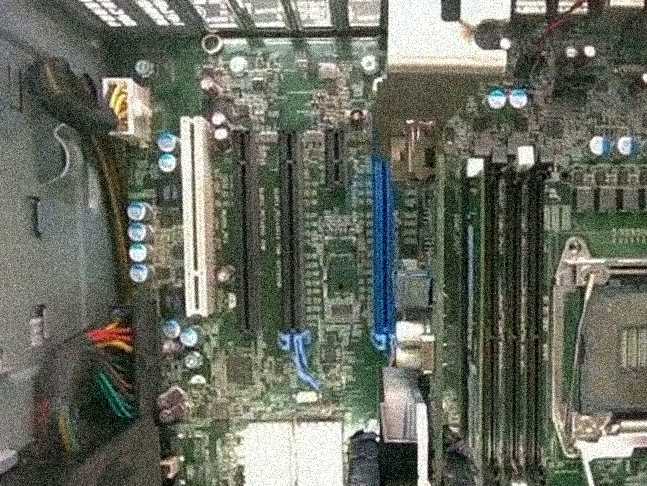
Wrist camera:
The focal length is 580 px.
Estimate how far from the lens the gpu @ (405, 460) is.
0.127 m
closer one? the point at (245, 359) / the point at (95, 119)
the point at (95, 119)
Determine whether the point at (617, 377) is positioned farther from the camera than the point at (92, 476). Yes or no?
yes
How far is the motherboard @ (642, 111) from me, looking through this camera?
0.251 m
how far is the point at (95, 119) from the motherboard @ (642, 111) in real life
0.229 m
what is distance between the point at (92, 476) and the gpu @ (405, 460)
0.118 m
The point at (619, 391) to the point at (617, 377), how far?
0.007 m
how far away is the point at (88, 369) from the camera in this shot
0.215 m
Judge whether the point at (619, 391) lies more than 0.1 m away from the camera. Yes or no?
yes
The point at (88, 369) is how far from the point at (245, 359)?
0.071 m
